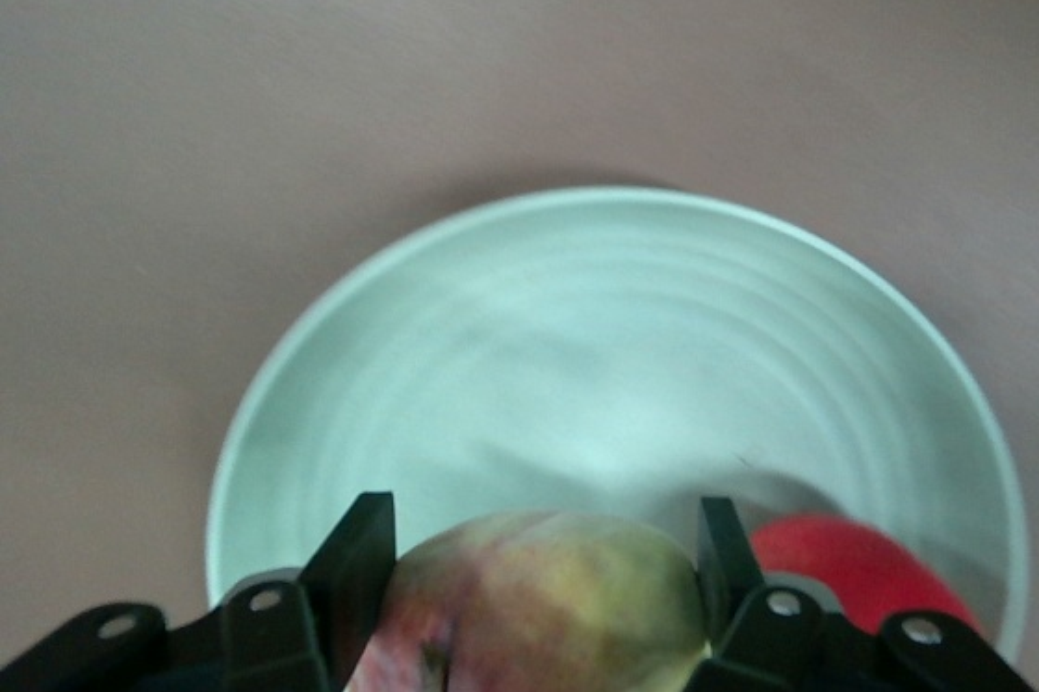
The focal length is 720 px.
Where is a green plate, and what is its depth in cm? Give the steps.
Position in the image: (613, 340)
Edge pixels: (252, 384), (1003, 436)
Size in the image = sqrt((1003 - 252)**2 + (436 - 384)**2) = 753 px
Physical size ~ 20.6 cm
Depth = focal length * physical size / size in the image = 720 * 20.6 / 753 = 19.7 cm
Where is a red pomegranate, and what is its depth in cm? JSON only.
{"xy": [845, 570], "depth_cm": 18.9}
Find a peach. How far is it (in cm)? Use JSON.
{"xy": [540, 607], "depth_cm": 13.2}
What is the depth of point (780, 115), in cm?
20.4
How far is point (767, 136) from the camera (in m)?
0.205
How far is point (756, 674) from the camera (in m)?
0.090
